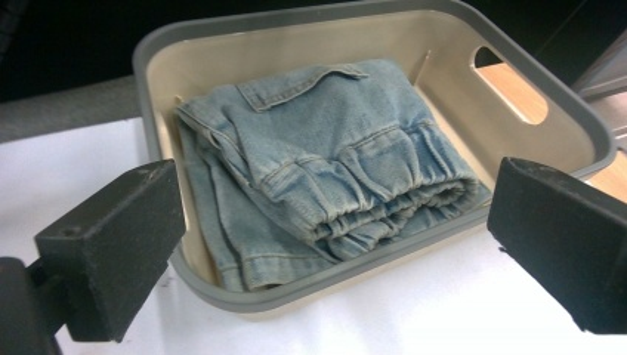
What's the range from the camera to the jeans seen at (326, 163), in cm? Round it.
Its depth is about 20 centimeters.
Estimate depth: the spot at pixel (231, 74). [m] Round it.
I'd estimate 0.25 meters.
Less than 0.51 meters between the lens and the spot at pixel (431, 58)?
yes
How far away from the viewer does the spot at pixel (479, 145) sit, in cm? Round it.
The depth is 29 centimeters.
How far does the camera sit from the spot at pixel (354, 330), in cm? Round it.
20 centimeters from the camera.
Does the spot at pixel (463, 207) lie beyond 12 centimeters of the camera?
yes
